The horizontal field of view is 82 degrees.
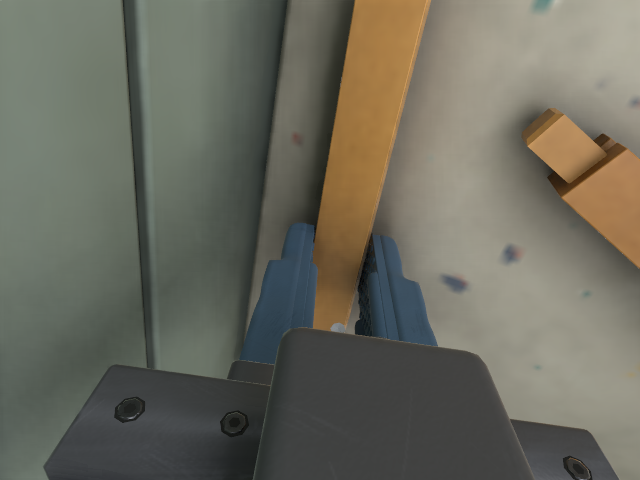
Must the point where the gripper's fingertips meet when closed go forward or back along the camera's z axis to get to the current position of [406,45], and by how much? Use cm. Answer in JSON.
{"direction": "back", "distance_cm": 5.2}

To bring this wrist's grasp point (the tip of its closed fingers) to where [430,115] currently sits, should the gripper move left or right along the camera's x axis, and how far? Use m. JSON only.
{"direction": "right", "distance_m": 0.032}

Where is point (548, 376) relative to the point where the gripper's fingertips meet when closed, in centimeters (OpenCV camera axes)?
(9.4, 5.4, 0.7)

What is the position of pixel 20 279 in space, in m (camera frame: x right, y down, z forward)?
(-0.058, 0.008, 0.071)

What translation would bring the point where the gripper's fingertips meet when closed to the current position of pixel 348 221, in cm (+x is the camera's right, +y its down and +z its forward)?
(0.3, -1.4, -2.0)

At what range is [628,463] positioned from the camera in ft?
0.57

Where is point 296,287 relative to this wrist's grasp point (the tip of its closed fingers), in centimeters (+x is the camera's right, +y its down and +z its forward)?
(-1.5, 0.7, -4.5)

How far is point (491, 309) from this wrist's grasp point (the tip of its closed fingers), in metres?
0.07

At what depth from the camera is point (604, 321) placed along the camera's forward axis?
0.480 ft

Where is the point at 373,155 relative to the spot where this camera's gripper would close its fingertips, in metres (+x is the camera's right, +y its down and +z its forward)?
(0.010, -0.035, -0.034)

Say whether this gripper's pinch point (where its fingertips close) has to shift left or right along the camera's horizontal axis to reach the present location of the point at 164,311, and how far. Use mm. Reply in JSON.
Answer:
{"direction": "left", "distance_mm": 61}

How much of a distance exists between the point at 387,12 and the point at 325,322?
4.63 inches

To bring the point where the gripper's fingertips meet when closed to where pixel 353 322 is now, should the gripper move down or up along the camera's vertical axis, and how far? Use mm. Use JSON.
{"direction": "down", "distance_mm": 34}

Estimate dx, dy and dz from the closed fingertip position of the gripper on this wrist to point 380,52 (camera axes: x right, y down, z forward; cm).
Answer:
(1.0, -6.2, -4.9)

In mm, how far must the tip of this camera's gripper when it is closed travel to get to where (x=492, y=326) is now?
75

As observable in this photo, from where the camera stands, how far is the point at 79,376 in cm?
9.7

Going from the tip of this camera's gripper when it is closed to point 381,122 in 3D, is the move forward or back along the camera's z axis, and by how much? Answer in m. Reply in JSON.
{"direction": "back", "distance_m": 0.040}

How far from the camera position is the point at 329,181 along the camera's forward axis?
13.2 centimetres

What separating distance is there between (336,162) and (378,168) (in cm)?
1.5
